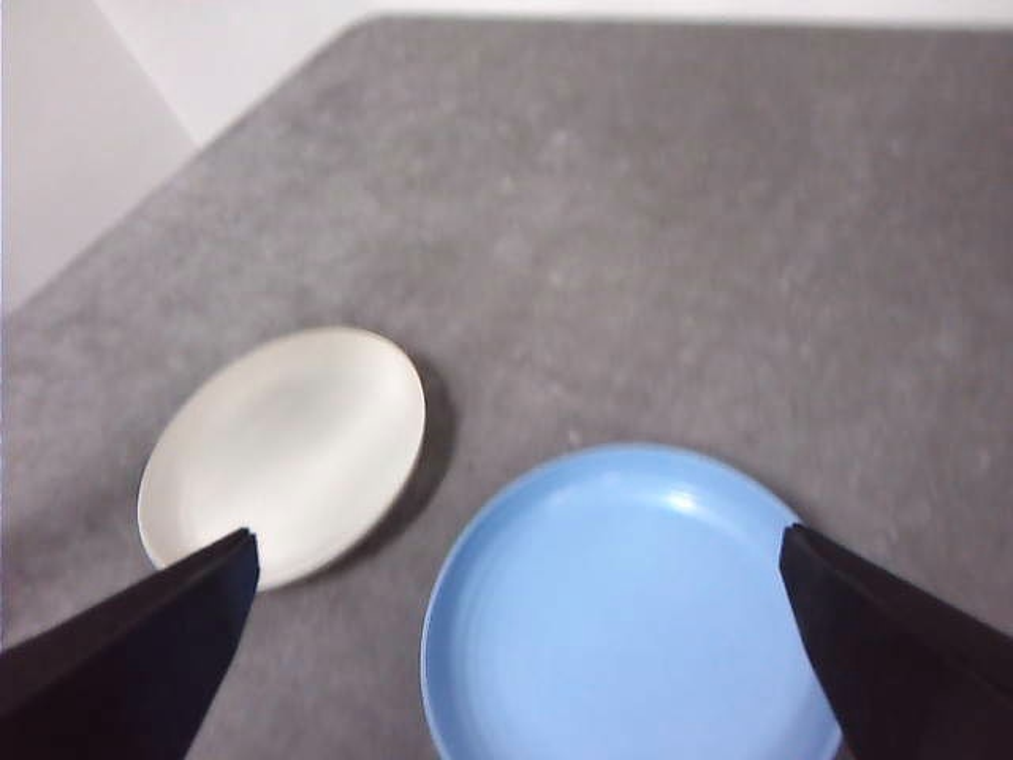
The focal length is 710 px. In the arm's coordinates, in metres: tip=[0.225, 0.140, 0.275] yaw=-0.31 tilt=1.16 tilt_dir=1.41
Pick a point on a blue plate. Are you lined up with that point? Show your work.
Blue plate: at (610, 618)
Spot straight below the gripper: below the image
Gap right in the image: about -0.030 m
Gap up in the image: about 0.096 m
Image right, in the arm's axes = (cos(yaw), sin(yaw)) = (cos(-0.31), sin(-0.31)) = (0.952, -0.305)
Image up, in the arm's axes = (-sin(yaw), cos(yaw)) = (0.305, 0.952)
Move = gap right * image right + gap up * image up = -0.030 * (0.952, -0.305) + 0.096 * (0.305, 0.952) = (0.001, 0.101) m
Target = tip + move = (0.225, 0.140) + (0.001, 0.101) = (0.226, 0.241) m
Length of the move = sqrt(0.001^2 + 0.101^2) = 0.101 m
Lined up (within 0.02 m)? 0.101 >= 0.02, so no
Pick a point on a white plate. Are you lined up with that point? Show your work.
White plate: at (296, 444)
Spot straight below the gripper: below the image
Gap right in the image: about -0.237 m
Gap up in the image: about 0.243 m
Image right, in the arm's axes = (cos(yaw), sin(yaw)) = (cos(-0.31), sin(-0.31)) = (0.952, -0.305)
Image up, in the arm's axes = (-sin(yaw), cos(yaw)) = (0.305, 0.952)
Move = gap right * image right + gap up * image up = -0.237 * (0.952, -0.305) + 0.243 * (0.305, 0.952) = (-0.152, 0.304) m
Target = tip + move = (0.225, 0.140) + (-0.152, 0.304) = (0.073, 0.444) m
Length of the move = sqrt((-0.152)^2 + 0.304^2) = 0.340 m
Lined up (within 0.02 m)? 0.340 >= 0.02, so no
